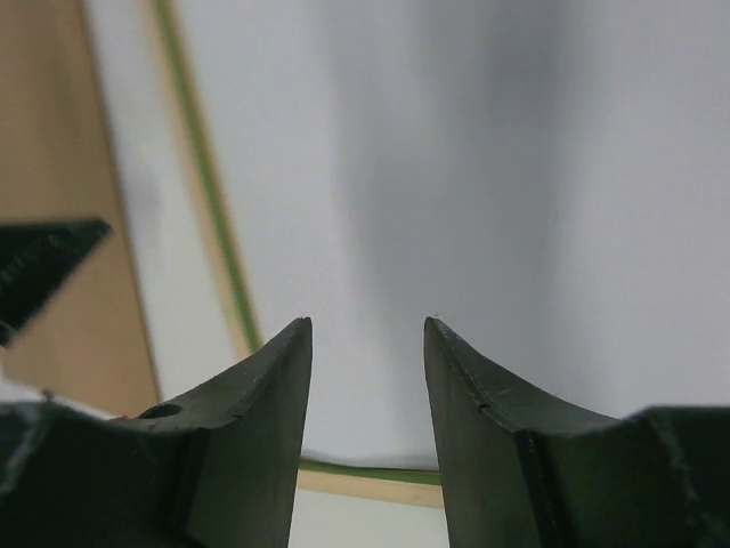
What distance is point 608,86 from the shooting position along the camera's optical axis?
0.563 feet

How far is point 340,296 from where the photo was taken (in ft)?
0.848

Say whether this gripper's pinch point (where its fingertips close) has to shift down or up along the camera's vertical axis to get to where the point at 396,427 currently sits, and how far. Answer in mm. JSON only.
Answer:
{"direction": "down", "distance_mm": 72}

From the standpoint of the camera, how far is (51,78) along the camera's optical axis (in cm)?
34.8

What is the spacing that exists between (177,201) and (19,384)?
1.267 ft

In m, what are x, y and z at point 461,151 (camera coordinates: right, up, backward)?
(0.042, 0.058, -0.205)

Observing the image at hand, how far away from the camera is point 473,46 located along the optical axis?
19.2cm

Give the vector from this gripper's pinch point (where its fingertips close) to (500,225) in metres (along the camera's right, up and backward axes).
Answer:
(0.061, 0.041, -0.055)

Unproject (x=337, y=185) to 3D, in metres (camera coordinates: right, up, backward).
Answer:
(-0.018, 0.050, -0.242)

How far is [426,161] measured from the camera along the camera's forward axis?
215 millimetres

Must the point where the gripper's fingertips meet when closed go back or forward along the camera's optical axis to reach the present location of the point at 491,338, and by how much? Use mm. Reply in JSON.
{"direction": "forward", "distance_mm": 70}

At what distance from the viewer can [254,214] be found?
275mm

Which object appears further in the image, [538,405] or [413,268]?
[413,268]

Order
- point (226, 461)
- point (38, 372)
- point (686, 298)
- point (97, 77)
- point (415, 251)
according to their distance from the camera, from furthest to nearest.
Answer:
1. point (38, 372)
2. point (97, 77)
3. point (415, 251)
4. point (686, 298)
5. point (226, 461)

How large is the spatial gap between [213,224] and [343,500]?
206 mm

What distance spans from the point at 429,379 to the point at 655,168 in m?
0.122

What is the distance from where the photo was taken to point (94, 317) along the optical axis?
1.297 ft

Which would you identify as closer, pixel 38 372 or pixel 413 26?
pixel 413 26

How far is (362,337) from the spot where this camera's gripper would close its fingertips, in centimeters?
11.0

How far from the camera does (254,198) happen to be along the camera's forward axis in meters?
0.272

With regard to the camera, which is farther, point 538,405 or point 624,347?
point 624,347

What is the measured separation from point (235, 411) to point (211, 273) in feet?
0.817

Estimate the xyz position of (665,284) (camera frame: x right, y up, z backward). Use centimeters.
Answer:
(11.9, -0.3, -17.8)

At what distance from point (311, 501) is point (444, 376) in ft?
0.846

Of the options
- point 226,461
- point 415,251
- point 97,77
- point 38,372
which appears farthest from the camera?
point 38,372

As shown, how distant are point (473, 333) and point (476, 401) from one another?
147mm

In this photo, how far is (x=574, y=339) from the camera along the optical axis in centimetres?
20.1
